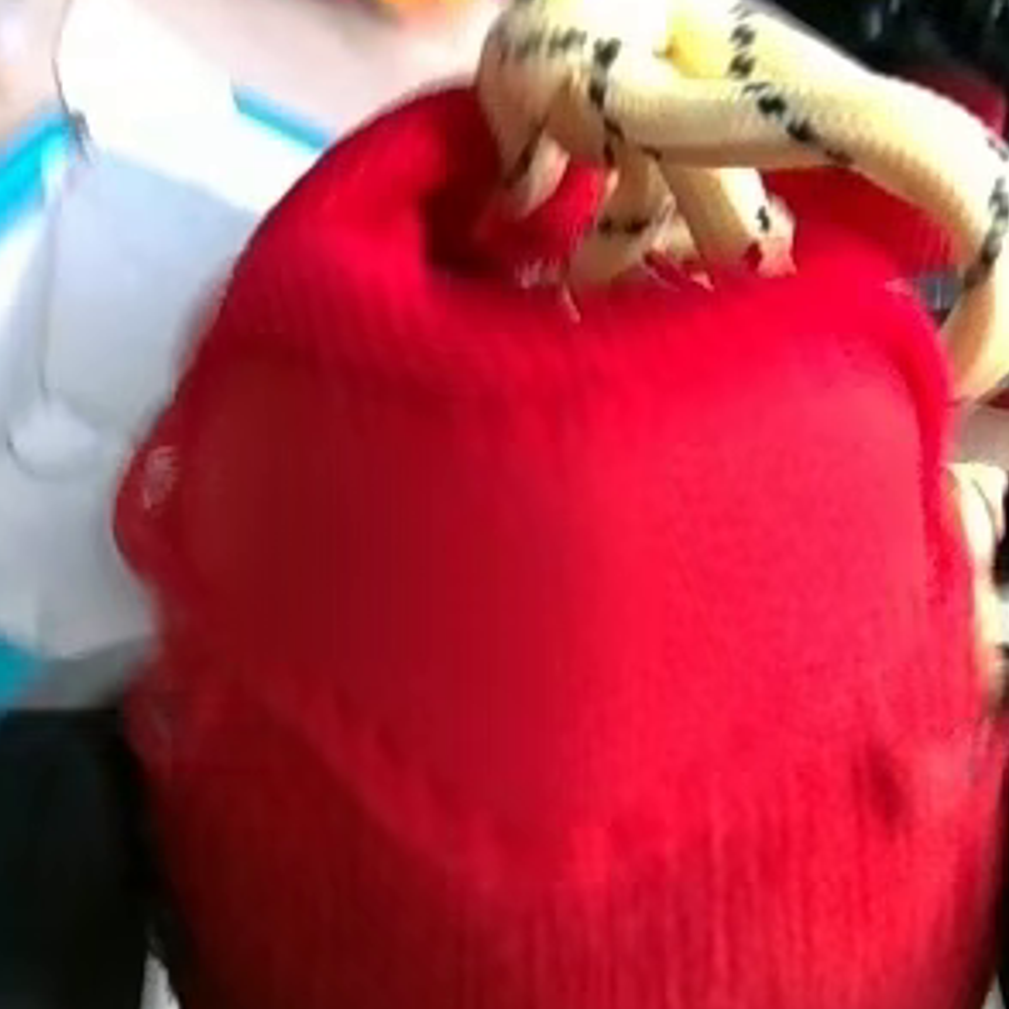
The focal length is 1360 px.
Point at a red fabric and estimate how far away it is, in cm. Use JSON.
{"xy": [567, 749], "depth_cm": 6.9}
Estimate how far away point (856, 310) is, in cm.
7.5
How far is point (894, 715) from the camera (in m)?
0.07
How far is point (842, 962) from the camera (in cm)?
7.2
